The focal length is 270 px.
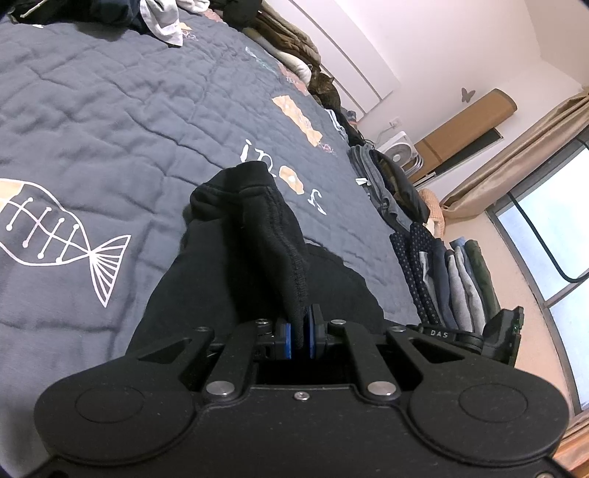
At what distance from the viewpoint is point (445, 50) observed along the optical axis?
1.43 meters

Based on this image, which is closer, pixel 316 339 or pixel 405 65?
pixel 316 339

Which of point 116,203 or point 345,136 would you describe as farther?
point 345,136

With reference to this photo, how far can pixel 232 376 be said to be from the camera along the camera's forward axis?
65mm

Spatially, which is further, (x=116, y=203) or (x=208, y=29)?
(x=208, y=29)

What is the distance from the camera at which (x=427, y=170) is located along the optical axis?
73.67 inches

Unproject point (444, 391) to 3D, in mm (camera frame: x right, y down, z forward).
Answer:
(35, 37, 54)

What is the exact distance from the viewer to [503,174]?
1.38 meters

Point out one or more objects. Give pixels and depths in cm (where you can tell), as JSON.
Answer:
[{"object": "tabby cat", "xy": [326, 92], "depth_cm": 132.9}, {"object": "grey-blue fish-print bedspread", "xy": [110, 110], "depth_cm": 19.5}, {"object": "black garment", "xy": [235, 257], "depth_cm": 18.5}, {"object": "window", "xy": [552, 239]}]

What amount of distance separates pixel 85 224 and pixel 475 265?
2.300ft

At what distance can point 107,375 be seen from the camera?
0.06 m

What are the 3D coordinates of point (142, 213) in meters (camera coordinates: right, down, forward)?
(-0.122, -0.022, 0.185)

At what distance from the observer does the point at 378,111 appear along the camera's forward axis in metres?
1.79

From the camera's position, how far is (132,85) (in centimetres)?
23.5

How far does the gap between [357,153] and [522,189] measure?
1.53 m

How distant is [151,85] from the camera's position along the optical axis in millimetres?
265

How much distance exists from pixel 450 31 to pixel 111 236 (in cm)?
222.9

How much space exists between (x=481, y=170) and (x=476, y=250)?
130.2cm
